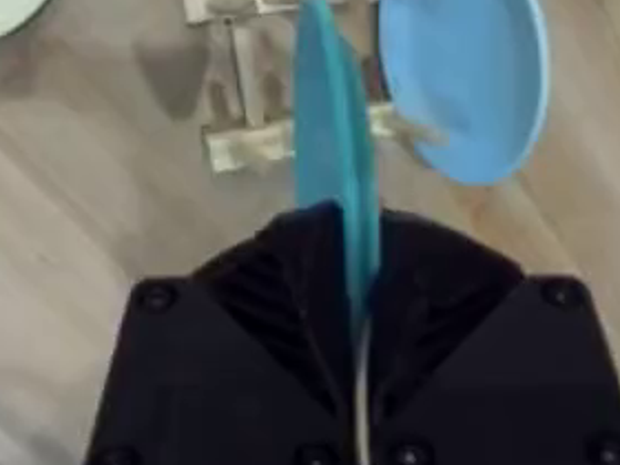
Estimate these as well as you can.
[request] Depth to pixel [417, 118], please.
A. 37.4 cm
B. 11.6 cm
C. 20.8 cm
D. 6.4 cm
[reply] A. 37.4 cm
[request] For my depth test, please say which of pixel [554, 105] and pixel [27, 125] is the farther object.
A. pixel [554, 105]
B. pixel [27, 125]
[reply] A. pixel [554, 105]
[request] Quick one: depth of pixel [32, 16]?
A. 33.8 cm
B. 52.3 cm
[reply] A. 33.8 cm
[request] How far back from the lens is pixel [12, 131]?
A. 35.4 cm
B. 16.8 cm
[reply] A. 35.4 cm
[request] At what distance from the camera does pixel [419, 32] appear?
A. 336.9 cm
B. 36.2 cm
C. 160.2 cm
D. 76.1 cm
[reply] B. 36.2 cm
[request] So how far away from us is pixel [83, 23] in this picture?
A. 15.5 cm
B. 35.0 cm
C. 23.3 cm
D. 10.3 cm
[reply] B. 35.0 cm
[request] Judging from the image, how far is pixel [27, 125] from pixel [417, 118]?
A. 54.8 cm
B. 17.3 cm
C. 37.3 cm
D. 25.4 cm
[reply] B. 17.3 cm
